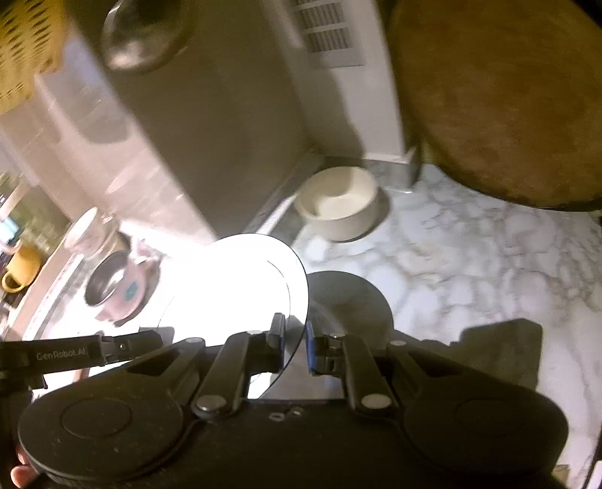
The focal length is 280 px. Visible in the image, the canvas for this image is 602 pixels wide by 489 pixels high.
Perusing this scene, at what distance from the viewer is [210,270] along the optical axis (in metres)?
0.20

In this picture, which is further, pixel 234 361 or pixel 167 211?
pixel 167 211

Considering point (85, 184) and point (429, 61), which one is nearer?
point (429, 61)

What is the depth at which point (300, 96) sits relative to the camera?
388 mm

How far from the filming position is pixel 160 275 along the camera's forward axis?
1.554ft

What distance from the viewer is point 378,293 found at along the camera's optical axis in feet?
1.04

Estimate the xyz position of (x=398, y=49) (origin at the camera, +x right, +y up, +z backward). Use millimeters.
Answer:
(124, 249, -254)

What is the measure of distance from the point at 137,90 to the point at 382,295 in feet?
1.11

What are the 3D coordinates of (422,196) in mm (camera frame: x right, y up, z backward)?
(192, 90, -387)

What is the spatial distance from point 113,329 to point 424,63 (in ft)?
2.09

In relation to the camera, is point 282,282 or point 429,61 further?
point 429,61

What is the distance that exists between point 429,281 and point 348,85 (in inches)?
11.11

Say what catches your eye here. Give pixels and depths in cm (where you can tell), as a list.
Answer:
- cream bowl [338, 203]: 43.6 cm
- round brown board [507, 105]: 23.4 cm
- marbled bench [470, 263]: 29.6 cm
- yellow mug [19, 271]

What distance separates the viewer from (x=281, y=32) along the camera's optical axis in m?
0.30

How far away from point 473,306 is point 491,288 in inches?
1.36

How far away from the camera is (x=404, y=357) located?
78mm

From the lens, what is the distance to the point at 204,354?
8.4 cm

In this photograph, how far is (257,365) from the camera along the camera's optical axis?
0.327 ft
